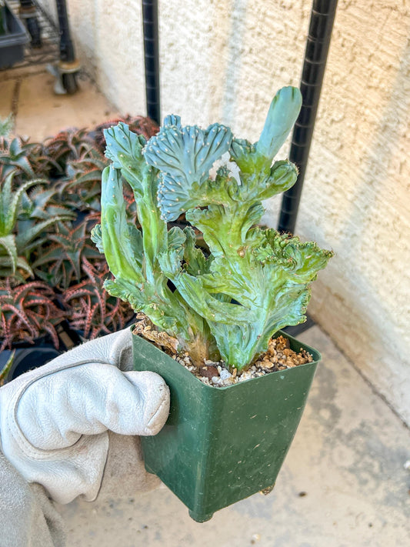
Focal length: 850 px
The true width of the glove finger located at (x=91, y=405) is 4 centimetres.
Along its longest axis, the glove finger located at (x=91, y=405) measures 9 centimetres.
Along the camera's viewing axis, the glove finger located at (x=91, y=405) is 51 centimetres out.
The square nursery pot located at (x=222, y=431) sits 47 centimetres from the camera.
